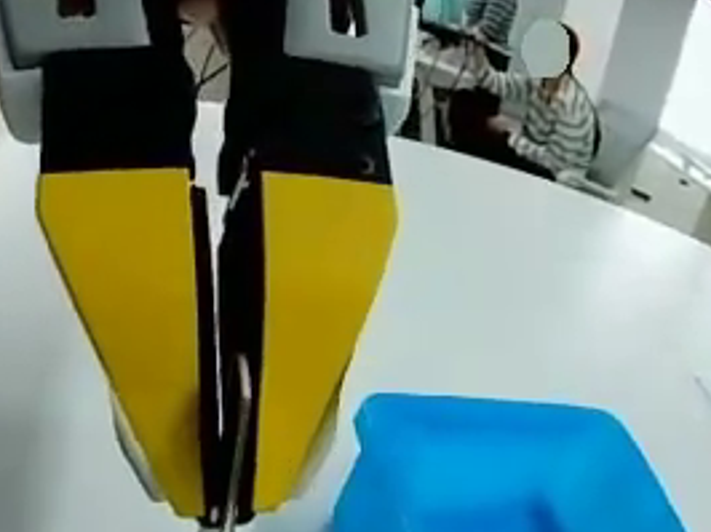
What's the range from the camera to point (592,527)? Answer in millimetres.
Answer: 202 millimetres
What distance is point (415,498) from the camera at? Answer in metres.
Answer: 0.200 metres
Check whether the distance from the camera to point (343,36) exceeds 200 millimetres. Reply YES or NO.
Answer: NO
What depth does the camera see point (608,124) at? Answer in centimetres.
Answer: 225.4 centimetres
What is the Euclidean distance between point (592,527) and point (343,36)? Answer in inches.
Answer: 8.1 inches
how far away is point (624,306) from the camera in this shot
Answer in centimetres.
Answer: 48.8 centimetres
